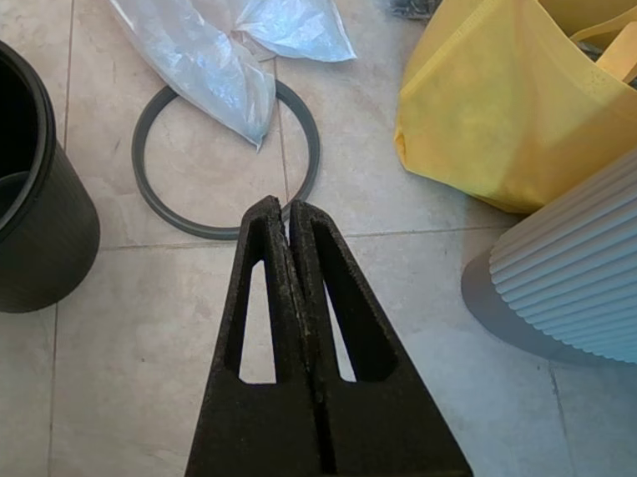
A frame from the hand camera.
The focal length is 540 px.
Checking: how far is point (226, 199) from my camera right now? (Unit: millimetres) 715
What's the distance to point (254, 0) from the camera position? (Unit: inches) 27.7
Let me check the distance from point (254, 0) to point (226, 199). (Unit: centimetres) 26.6
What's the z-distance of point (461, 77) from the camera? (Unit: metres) 0.638
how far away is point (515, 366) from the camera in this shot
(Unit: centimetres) 71.2
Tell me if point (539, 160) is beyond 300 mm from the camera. Yes.
